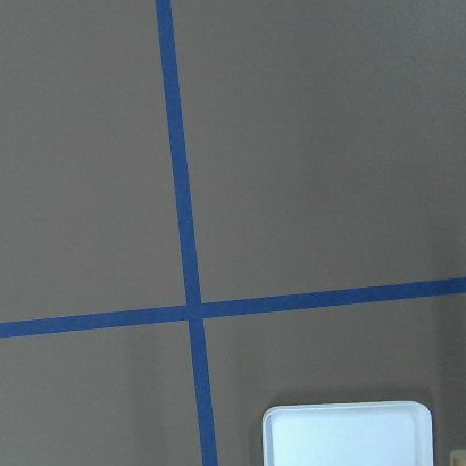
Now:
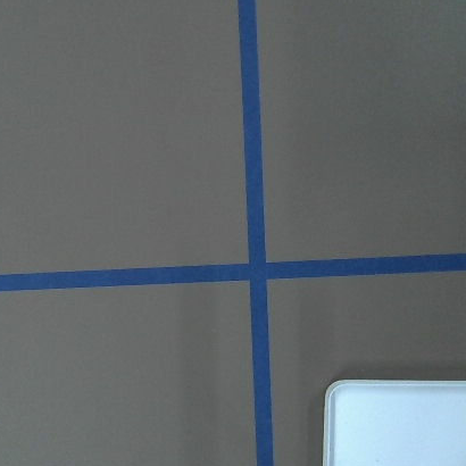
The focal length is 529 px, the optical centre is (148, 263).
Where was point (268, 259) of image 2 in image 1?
[203, 300]
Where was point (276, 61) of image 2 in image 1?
[199, 127]
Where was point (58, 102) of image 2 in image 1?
[10, 172]
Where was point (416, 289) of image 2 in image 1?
[337, 320]
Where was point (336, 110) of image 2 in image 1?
[254, 166]
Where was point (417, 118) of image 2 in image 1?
[326, 170]
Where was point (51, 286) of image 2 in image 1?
[11, 335]
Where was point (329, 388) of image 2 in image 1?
[264, 414]
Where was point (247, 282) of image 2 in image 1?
[185, 322]
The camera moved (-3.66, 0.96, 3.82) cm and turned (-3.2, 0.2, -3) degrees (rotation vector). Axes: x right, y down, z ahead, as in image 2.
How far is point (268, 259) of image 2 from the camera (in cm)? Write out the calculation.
Same point in image 1: (203, 300)
Lens distortion: small
With the camera's turn undone = (203, 300) rotated by (3.2, -0.2, 3) degrees = (200, 273)
Shift in x = 200 − 268 = -68 px
Pixels from centre = 200 − 148 = 52 px
Depth = (focal length × move right − pixels from centre × move ahead) ÷ shift = (529 × (-3.66) − 52 × 3.82) ÷ (-68) = (-1936.14 − 198.64) ÷ (-68) = -2134.78 ÷ (-68) = 31.4 cm
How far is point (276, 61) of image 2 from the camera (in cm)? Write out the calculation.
Same point in image 1: (199, 127)
Lens distortion: small
With the camera's turn undone = (199, 127) rotated by (3.2, -0.2, 3) degrees = (206, 98)
Shift in x = 206 − 276 = -70 px
Pixels from centre = 206 − 148 = 58 px
Depth = (focal length × move right − pixels from centre × move ahead) ÷ shift = (529 × (-3.66) − 58 × 3.82) ÷ (-70) = (-1936.14 − 221.56) ÷ (-70) = -2157.7 ÷ (-70) = 30.8 cm
